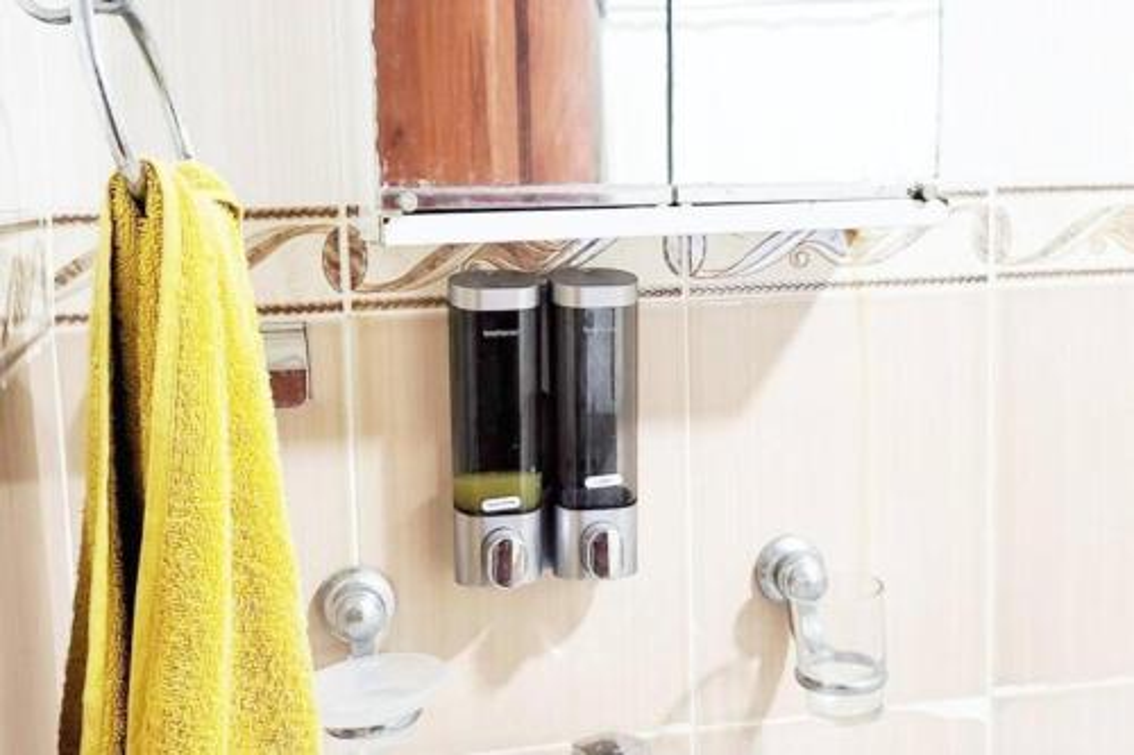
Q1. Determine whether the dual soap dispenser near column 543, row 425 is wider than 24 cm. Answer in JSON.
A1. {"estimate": false}

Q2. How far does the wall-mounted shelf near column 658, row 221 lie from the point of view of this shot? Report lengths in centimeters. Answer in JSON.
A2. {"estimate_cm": 139.8}

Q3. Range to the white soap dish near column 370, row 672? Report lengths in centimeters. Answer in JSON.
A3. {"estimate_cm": 147.3}

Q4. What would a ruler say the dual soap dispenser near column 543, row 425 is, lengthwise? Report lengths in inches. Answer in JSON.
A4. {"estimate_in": 8.2}

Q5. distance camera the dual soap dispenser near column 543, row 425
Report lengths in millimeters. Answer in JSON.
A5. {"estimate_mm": 1490}

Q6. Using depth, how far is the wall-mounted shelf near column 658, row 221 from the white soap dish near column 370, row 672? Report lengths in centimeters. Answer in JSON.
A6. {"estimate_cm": 36.7}

